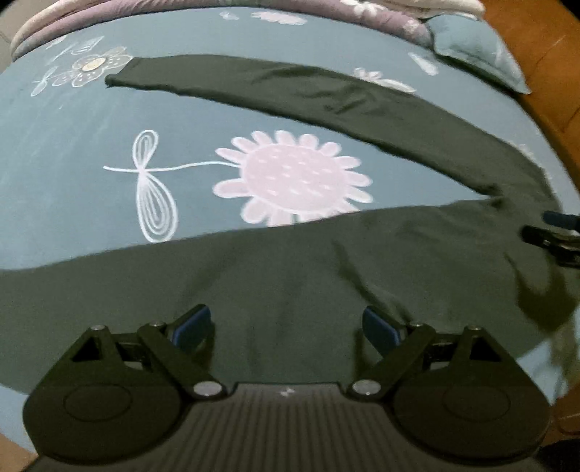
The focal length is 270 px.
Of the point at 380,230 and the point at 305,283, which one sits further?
the point at 380,230

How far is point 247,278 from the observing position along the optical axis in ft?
0.599

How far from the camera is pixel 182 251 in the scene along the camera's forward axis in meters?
0.183

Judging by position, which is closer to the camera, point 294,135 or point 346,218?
point 346,218

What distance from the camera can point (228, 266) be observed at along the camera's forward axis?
184 millimetres

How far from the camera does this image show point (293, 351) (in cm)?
16.4

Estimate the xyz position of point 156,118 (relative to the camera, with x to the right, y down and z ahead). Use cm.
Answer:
(-14.7, -14.3, 25.3)

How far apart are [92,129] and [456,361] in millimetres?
371

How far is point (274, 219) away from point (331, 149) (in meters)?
0.112

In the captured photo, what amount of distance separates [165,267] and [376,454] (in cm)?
17.3

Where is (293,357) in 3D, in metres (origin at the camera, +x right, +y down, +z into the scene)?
(0.004, 0.070, 0.162)

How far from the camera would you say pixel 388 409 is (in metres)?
0.051

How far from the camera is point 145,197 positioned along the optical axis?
20.3cm

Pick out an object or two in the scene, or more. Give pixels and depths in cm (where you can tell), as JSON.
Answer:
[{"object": "blue flowered bedsheet", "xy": [90, 153], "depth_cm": 21.9}, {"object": "wooden headboard", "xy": [544, 47]}]

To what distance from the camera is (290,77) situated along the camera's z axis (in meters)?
0.329

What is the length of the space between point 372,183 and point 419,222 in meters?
0.061

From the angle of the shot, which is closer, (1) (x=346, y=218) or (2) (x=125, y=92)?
(1) (x=346, y=218)

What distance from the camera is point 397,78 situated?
405mm
